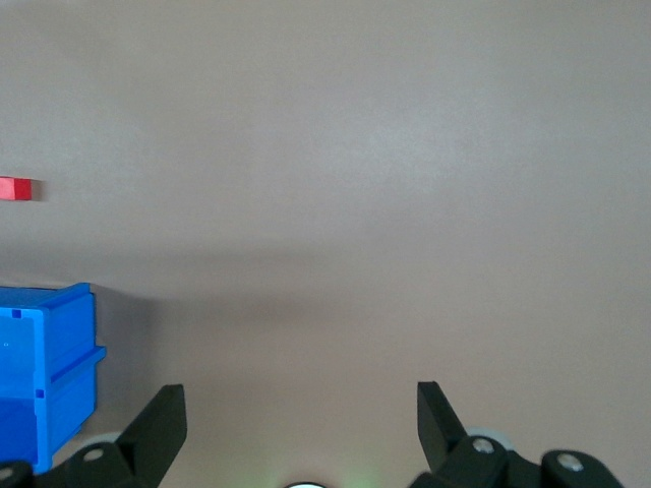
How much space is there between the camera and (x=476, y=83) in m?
0.623

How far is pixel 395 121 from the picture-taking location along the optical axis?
63.5 cm

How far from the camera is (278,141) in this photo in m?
0.646

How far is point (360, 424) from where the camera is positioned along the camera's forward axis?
714 mm

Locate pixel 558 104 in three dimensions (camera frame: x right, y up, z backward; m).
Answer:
(0.369, 0.226, -0.623)

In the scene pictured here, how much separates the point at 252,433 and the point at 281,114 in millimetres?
571

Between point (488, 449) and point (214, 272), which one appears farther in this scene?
point (214, 272)

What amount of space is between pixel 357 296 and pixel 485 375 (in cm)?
26.9

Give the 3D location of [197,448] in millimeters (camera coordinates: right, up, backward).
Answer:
(-244, -381, -732)

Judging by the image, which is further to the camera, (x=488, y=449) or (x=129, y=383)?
(x=129, y=383)

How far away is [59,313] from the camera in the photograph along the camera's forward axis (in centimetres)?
59.0

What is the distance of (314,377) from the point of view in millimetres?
704

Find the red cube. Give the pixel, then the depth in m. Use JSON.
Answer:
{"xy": [16, 189], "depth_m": 0.643}

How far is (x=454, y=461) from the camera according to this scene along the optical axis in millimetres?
101

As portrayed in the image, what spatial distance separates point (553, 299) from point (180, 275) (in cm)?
64.5

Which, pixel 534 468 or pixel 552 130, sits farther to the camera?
pixel 552 130

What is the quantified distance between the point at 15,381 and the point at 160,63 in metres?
0.614

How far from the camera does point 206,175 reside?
65.8 centimetres
